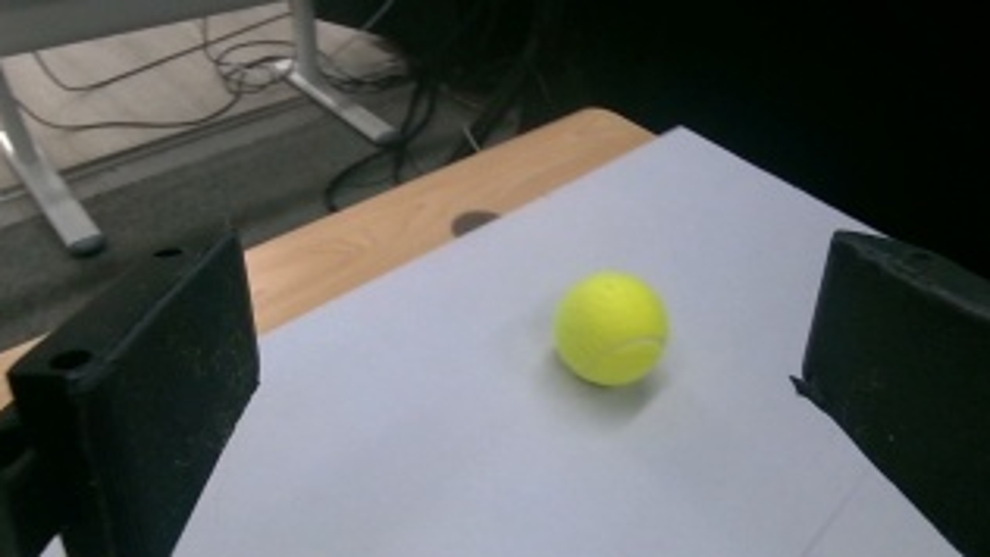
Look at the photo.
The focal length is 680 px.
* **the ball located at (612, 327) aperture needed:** 6.5 cm
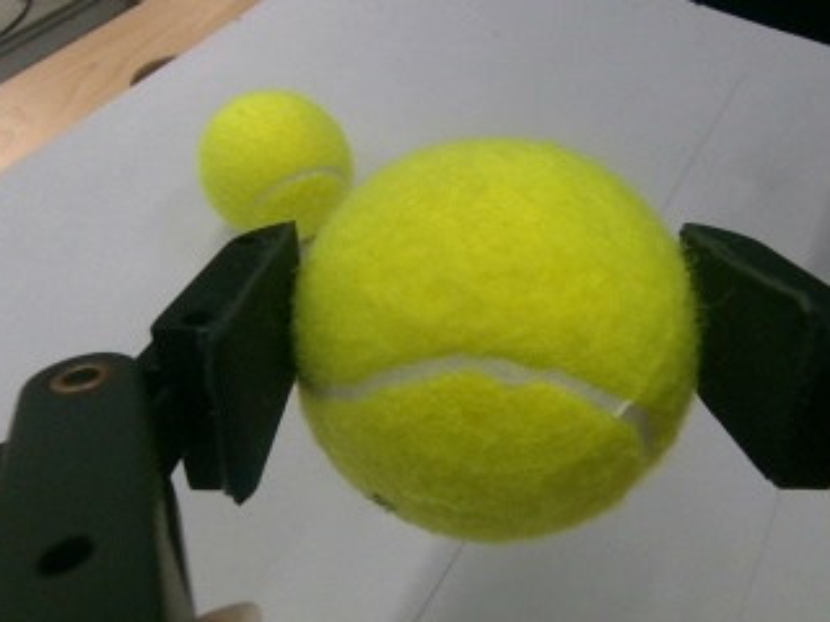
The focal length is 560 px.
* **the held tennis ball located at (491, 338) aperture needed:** 6.8 cm
